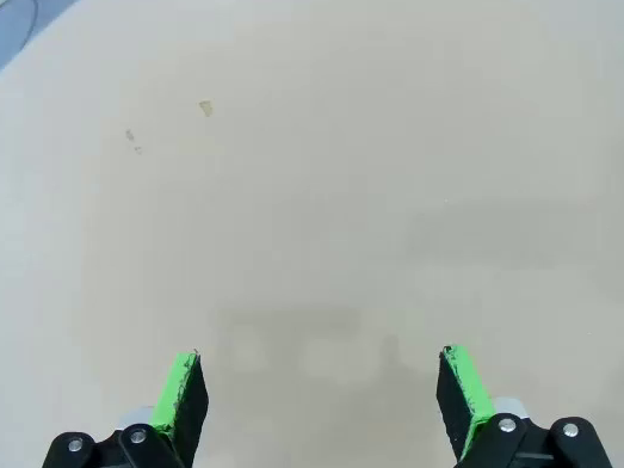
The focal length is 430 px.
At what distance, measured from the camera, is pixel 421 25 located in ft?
0.857

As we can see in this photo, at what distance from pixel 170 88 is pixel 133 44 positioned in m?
0.060

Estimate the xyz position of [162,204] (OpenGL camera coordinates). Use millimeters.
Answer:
(-96, 19, -268)

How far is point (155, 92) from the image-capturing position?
28.2cm

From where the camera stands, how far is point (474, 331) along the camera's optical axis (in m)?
0.232

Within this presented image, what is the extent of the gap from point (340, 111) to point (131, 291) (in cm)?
17.5

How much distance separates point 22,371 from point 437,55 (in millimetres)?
373

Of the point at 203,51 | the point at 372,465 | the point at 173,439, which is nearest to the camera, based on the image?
the point at 173,439

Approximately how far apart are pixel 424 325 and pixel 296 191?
108mm

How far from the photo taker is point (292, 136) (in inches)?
10.31

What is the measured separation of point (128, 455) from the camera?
0.084 meters

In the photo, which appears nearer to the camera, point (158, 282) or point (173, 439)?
point (173, 439)

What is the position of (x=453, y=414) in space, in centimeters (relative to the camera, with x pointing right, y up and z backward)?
(4.1, -5.3, -11.5)

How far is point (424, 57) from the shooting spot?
0.846 feet

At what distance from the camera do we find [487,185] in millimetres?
242

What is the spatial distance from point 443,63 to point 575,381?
21.7 centimetres

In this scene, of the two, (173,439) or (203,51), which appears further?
(203,51)

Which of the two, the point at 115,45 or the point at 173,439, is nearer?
the point at 173,439

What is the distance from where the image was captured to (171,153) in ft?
0.894

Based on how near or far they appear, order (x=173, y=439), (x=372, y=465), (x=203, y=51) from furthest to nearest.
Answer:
(x=203, y=51) → (x=372, y=465) → (x=173, y=439)

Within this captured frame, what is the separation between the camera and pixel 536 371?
224 mm

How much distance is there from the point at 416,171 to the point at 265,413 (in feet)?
0.556

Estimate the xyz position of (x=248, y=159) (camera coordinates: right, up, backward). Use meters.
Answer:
(-0.039, 0.046, -0.264)
